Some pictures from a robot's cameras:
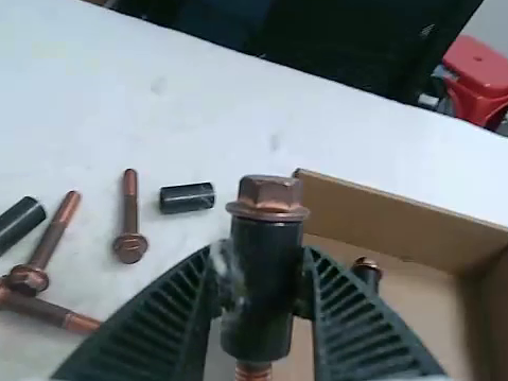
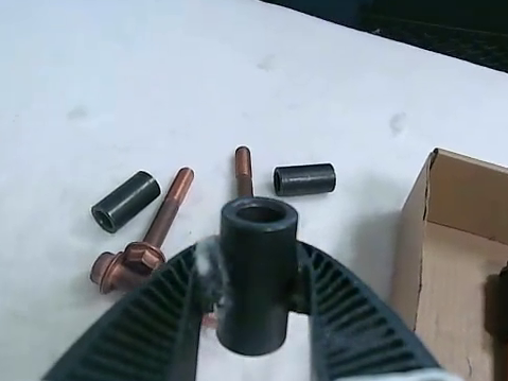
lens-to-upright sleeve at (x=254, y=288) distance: 11.8 centimeters
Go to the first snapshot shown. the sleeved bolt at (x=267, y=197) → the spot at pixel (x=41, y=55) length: 39.0 centimeters
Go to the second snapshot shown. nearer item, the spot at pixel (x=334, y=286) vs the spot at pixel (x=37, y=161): the spot at pixel (x=334, y=286)
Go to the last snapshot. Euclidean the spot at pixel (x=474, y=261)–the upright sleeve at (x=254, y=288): 20.7 centimeters
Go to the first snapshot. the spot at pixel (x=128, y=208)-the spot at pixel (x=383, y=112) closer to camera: the spot at pixel (x=128, y=208)
